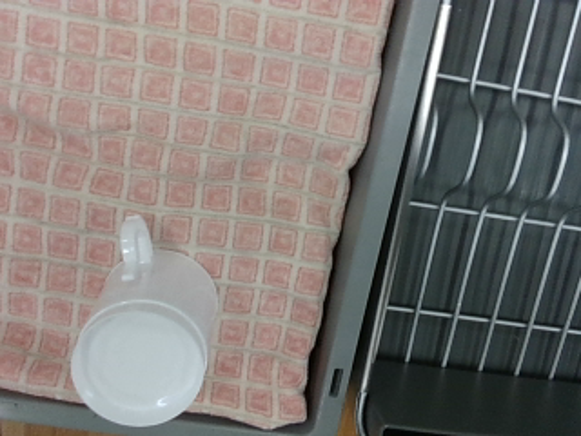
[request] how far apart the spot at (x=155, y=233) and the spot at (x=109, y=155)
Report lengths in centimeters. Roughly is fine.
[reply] I'd say 5 cm.
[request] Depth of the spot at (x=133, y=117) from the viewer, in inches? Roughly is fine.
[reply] I'd estimate 13 in.
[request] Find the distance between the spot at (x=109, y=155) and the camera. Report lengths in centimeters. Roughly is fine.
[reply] 34 cm or so.
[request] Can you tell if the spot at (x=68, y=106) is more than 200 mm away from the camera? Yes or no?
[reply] yes
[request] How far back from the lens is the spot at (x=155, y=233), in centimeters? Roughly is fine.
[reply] Somewhere near 34 cm.
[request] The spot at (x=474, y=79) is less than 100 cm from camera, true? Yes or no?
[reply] yes
